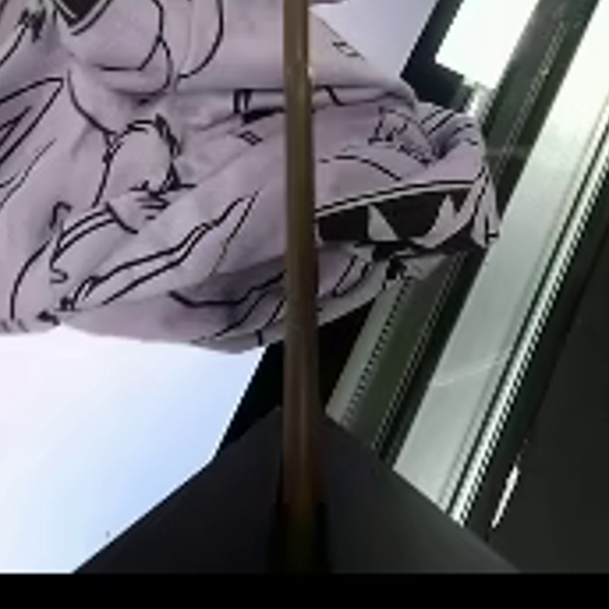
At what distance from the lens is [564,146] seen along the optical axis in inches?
17.24

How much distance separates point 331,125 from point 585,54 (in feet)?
0.534

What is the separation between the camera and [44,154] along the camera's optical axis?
377mm

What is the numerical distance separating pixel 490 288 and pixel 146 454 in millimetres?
182

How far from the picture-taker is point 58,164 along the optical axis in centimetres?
37.6

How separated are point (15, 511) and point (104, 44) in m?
0.211

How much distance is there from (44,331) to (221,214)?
101 mm

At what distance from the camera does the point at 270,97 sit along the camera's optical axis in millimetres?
384

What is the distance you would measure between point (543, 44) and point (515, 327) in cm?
15.5

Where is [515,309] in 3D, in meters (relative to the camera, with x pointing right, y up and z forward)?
(0.103, -0.003, 0.417)

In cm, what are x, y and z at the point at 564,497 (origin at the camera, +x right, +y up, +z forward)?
(11.8, -8.7, 38.9)

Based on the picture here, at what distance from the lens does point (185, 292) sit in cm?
38.4

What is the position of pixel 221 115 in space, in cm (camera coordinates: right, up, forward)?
(-3.8, 8.7, 38.8)

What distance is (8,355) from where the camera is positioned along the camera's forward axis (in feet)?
1.275

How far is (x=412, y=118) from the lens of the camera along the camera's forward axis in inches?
15.37

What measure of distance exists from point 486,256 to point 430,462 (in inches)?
4.13

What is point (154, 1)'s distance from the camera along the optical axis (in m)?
0.369

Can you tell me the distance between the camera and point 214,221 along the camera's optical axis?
0.364 m
